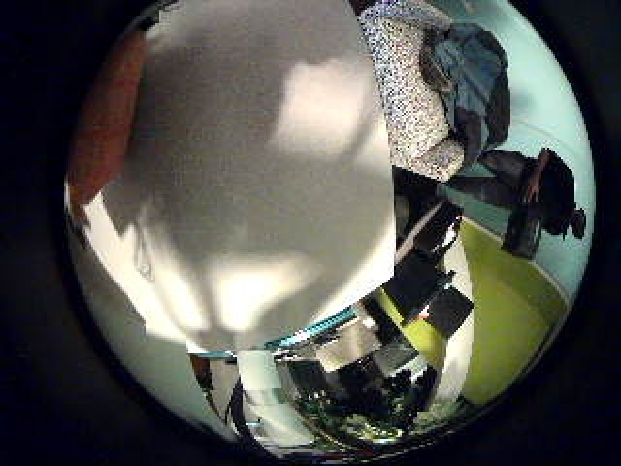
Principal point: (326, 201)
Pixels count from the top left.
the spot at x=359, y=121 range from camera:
9 centimeters
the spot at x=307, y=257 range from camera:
12 centimeters
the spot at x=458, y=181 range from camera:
121 centimeters
